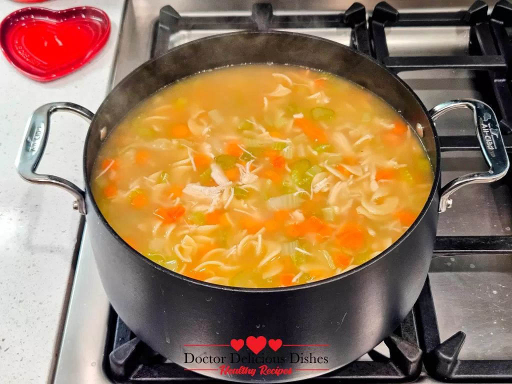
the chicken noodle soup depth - 0.682 m
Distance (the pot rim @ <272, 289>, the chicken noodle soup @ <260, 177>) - 0.187 m
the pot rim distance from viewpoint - 0.510 m
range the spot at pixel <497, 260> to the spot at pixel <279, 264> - 0.208 m
